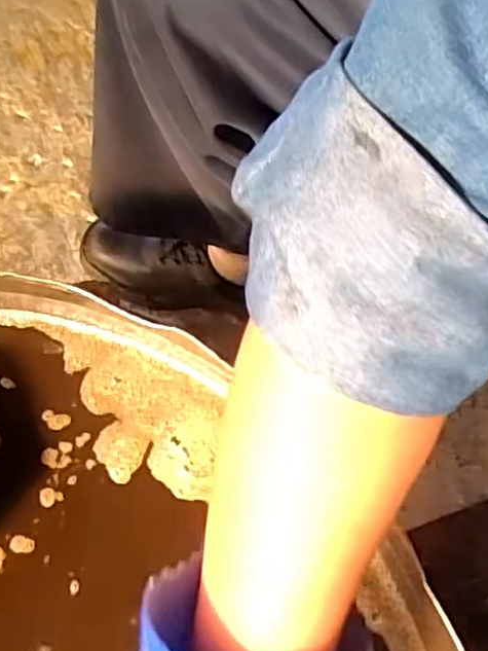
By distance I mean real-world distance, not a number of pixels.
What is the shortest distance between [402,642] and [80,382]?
23.8 centimetres

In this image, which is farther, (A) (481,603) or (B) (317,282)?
(A) (481,603)

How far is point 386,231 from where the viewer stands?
181 mm

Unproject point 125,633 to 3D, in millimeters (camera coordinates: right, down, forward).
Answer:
(-67, 172, 392)

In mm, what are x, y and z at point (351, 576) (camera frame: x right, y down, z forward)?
(36, 83, 236)

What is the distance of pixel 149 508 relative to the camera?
1.353ft

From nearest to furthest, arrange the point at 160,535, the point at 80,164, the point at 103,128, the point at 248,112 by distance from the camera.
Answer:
the point at 248,112, the point at 160,535, the point at 103,128, the point at 80,164

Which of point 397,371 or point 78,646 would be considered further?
point 78,646

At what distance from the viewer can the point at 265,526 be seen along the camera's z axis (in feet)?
0.802

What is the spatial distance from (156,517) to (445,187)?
0.296 meters

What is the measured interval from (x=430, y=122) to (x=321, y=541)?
0.462 ft

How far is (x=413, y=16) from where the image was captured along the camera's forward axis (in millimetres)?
166

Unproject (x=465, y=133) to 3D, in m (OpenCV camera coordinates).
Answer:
(0.055, -0.047, 0.172)

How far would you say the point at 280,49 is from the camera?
332mm

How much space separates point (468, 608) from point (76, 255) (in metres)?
0.535

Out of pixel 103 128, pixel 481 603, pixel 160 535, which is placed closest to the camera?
pixel 160 535

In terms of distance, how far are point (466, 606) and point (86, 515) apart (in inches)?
16.82

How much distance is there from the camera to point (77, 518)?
41.1 centimetres

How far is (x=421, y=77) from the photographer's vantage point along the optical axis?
0.552ft

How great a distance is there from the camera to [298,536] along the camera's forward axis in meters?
0.241

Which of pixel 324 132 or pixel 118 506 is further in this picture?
pixel 118 506

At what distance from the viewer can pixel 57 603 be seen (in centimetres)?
39.6

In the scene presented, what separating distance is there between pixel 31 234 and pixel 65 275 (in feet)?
0.221
